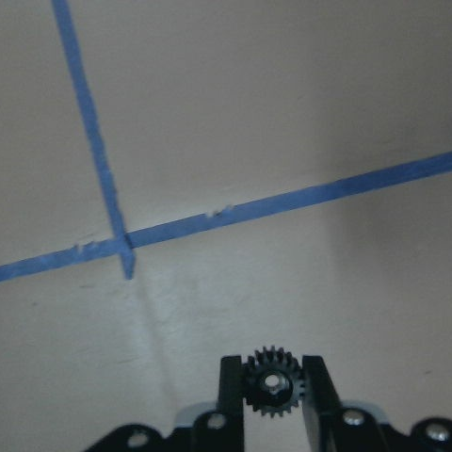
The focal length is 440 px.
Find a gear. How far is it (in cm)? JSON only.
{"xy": [273, 383], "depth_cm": 15.7}
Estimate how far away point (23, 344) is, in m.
0.280
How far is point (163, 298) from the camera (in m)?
0.262
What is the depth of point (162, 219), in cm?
25.8
